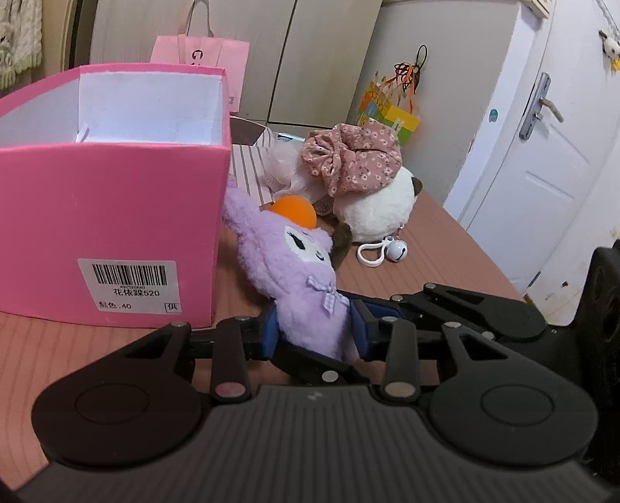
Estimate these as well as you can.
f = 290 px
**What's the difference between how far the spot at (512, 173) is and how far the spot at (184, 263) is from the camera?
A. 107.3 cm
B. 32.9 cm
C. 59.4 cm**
C.

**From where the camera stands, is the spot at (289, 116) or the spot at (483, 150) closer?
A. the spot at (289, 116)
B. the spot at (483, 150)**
B.

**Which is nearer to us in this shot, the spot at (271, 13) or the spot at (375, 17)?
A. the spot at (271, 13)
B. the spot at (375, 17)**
A.

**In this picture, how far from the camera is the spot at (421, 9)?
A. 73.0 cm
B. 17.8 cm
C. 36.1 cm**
A.

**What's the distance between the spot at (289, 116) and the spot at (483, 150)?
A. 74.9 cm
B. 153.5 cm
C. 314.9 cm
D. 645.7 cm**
A.

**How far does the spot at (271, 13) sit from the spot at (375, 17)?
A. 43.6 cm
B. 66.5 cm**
A.

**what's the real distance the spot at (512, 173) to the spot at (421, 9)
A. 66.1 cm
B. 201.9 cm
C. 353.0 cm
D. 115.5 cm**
A.

